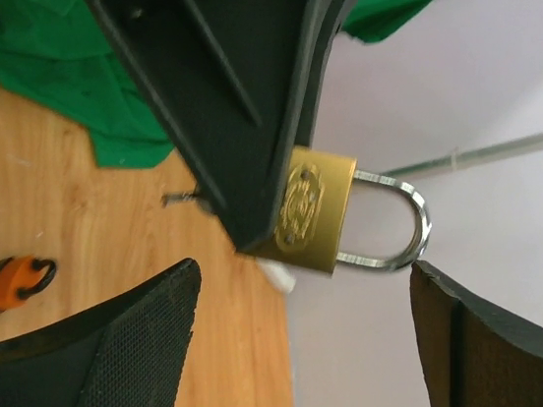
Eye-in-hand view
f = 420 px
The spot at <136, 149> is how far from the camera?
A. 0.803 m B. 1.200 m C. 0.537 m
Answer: C. 0.537 m
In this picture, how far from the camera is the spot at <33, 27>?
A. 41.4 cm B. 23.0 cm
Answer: A. 41.4 cm
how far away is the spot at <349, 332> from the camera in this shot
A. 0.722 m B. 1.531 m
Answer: A. 0.722 m
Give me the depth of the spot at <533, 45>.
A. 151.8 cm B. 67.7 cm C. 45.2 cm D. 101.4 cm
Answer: B. 67.7 cm
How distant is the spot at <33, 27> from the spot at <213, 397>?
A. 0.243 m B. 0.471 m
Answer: B. 0.471 m
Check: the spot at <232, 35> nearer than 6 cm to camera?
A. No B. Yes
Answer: A. No
